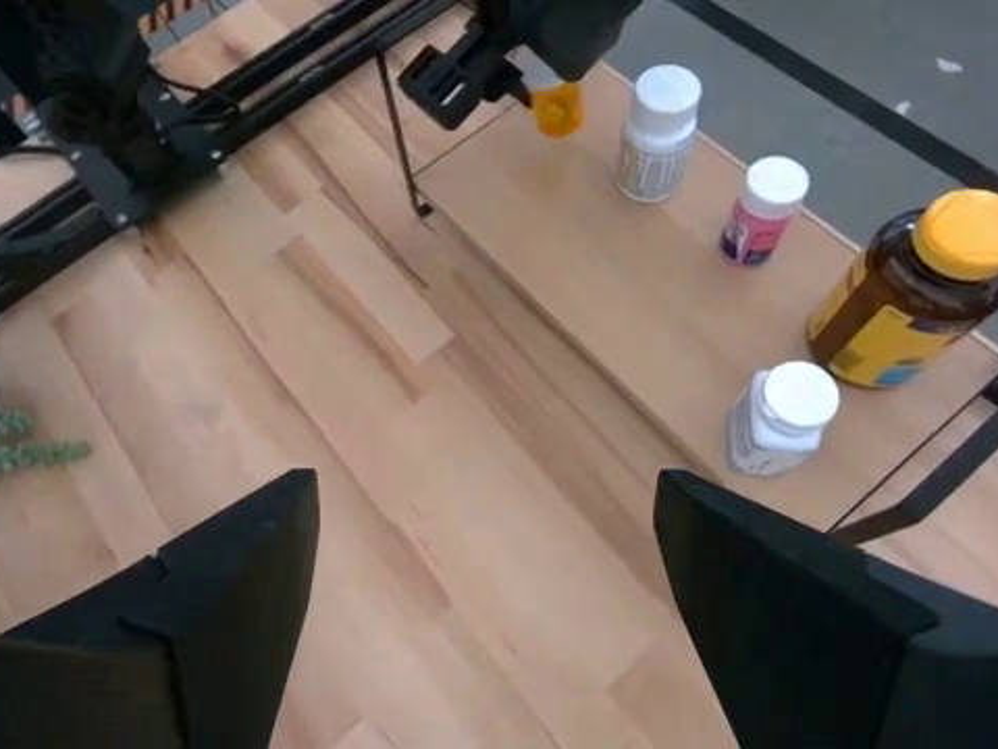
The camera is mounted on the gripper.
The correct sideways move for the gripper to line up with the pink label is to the right.
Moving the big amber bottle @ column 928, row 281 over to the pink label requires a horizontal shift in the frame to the left.
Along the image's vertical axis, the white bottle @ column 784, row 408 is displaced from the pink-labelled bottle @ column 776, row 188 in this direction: down.
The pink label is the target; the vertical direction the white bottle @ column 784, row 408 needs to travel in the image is up.
